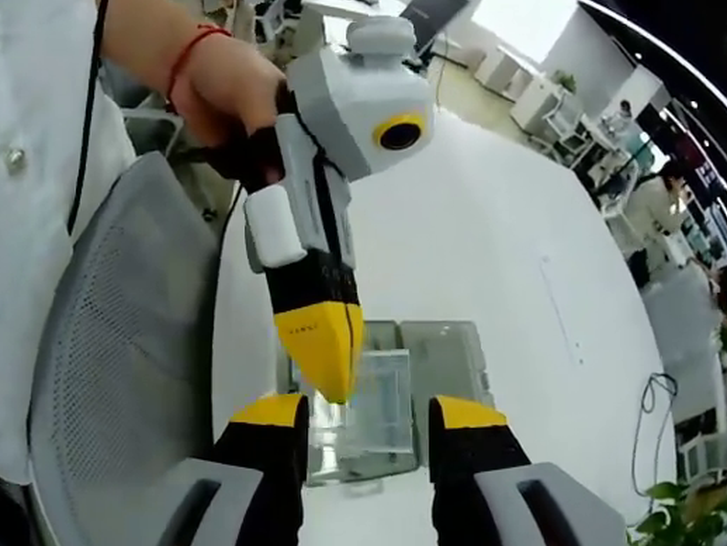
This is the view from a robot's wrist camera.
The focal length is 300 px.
Operator: Which object, the surface at (609, 235) or the surface at (426, 102), has more distance to the camera? Use a full sentence.
Robot: Of the surface at (609, 235) and the surface at (426, 102), the more distant from the viewpoint is the surface at (609, 235).
Operator: Distance, the surface at (426, 156) to the surface at (426, 102)? Use a full sentence.
Robot: The distance separating the surface at (426, 156) and the surface at (426, 102) is roughly 49.5 cm.
Operator: Which is the more faraway one, the surface at (145, 413) or the surface at (447, 348)? Use a full sentence.
Robot: Out of the surface at (145, 413) and the surface at (447, 348), the one further from the camera is the surface at (447, 348).
